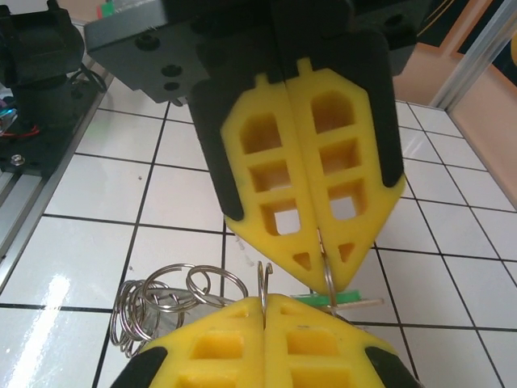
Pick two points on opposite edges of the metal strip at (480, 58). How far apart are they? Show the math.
Actual size ≈ 5.5 cm
Opposite edges: (468, 49), (489, 64)
Size in the image = √((489 − 468)² + (64 − 49)²) = 26 px
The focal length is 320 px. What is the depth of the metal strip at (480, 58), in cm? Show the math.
Depth = focal length × actual size / size in the image = 320 × 5.5 / 26 = 67.7 cm
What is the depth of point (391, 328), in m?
0.347
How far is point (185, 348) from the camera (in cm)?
6.4
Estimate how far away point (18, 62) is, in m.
0.325
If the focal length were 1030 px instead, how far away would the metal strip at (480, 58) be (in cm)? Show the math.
Depth = focal length × actual size / size in the image = 1030 × 5.5 / 26 = 217.9 cm
